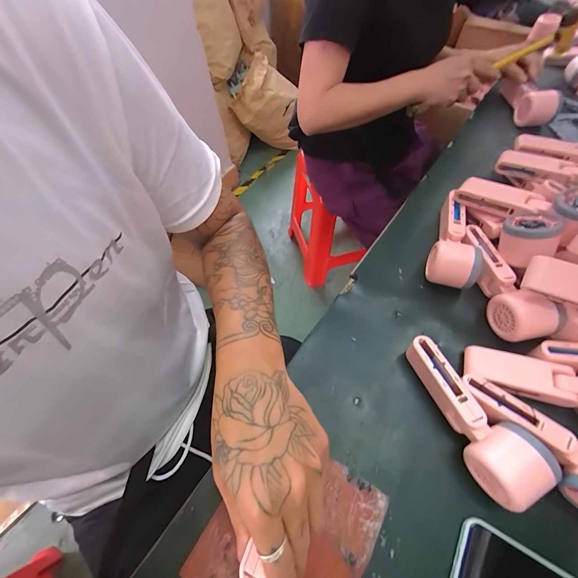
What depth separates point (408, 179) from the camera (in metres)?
0.765

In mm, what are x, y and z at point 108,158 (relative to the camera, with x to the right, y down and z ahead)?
(-132, -96, 210)

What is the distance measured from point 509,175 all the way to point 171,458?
2.257ft

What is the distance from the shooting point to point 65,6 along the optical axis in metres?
0.168

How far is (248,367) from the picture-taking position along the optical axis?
0.766 feet

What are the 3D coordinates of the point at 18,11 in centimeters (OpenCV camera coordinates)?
(-14.6, -14.9, 15.4)

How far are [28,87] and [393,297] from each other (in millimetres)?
415

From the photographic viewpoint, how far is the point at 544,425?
0.278m

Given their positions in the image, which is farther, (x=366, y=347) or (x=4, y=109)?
(x=366, y=347)

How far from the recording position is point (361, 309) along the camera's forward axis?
40.6cm

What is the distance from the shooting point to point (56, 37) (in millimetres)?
166

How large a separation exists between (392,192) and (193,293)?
0.591m

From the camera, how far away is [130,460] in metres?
0.378

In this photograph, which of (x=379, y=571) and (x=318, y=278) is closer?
(x=379, y=571)

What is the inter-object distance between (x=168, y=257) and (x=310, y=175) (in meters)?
0.717

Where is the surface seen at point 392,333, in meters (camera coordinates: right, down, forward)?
(0.139, 0.060, 0.385)

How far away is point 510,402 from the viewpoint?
0.293 m

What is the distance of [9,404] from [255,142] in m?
1.651

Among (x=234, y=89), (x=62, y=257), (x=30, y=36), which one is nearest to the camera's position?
(x=30, y=36)

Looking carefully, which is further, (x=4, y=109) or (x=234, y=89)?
(x=234, y=89)

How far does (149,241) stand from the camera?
283 mm

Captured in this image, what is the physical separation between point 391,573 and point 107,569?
15.29 inches

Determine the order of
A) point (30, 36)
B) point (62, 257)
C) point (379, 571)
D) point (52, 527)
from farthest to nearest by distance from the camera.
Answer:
point (52, 527) > point (379, 571) > point (62, 257) > point (30, 36)
